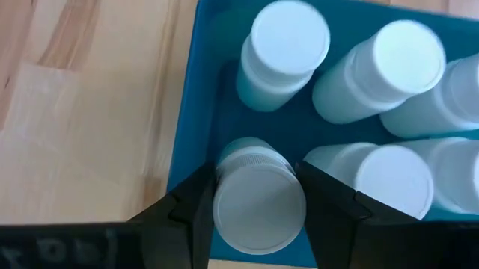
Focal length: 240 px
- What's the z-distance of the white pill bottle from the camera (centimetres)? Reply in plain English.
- 8.9 cm, roughly.
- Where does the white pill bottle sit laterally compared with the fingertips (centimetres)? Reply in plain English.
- Maybe 0.3 cm to the left.
